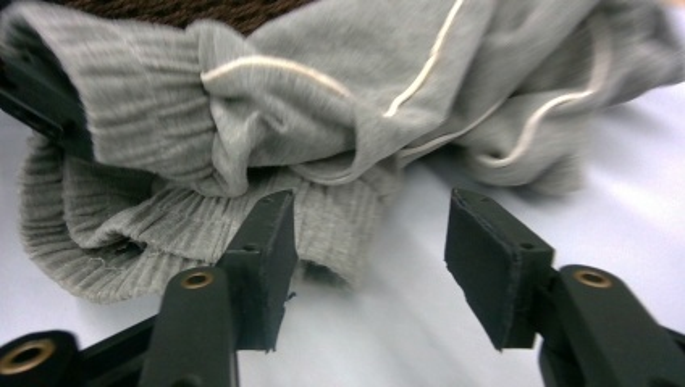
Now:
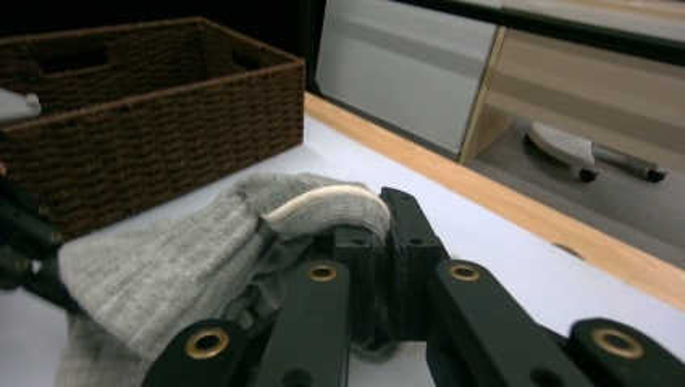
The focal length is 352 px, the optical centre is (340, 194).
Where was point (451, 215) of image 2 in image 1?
out of view
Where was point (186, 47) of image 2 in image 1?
out of view
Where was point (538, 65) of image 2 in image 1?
out of view
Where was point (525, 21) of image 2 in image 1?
out of view
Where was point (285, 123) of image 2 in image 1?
out of view
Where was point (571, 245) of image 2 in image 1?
out of view
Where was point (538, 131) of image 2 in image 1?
out of view
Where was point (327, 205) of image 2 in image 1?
moved
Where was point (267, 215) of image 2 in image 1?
moved
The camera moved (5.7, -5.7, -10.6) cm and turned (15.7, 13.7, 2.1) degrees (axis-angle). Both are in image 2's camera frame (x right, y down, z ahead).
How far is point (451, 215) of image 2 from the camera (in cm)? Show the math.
Same point in image 1: out of view, so can't triangulate
Estimated depth ≈ 41.0 cm
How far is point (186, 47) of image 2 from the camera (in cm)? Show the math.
Same point in image 1: out of view, so can't triangulate
Estimated depth ≈ 57.2 cm
